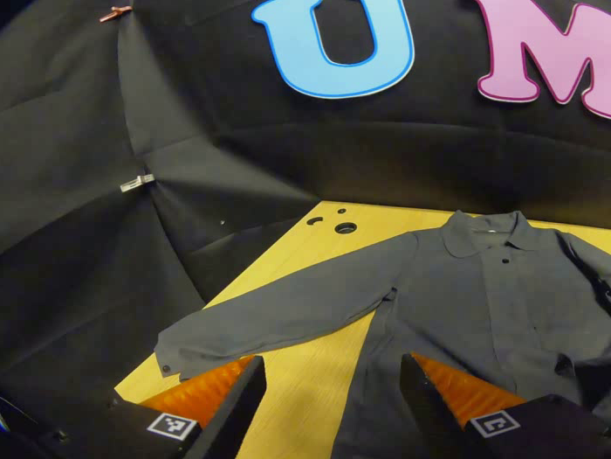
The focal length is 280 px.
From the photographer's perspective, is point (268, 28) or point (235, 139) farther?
point (235, 139)

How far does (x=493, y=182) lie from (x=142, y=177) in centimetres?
90.8

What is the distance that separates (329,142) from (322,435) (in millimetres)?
625

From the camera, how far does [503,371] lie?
0.749ft

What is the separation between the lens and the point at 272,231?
856 millimetres

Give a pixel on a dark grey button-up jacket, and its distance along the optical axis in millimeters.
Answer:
[506, 307], 331 millimeters

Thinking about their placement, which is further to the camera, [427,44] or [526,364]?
[427,44]

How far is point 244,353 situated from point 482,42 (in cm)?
70.1

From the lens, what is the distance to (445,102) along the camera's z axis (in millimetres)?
422

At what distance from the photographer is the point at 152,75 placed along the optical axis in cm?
63.6

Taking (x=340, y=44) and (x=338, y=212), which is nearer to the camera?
(x=340, y=44)

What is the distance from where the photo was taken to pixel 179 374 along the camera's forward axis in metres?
0.356

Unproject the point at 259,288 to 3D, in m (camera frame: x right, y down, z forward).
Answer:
(-0.088, 0.125, 0.513)

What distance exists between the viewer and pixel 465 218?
1.779 feet

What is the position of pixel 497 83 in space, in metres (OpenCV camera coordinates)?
(0.325, -0.294, 0.336)

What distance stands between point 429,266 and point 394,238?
11.3cm

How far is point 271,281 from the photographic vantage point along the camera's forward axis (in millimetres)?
523

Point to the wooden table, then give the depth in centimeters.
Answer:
(314,377), 32.5 centimeters

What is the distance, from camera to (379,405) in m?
0.255
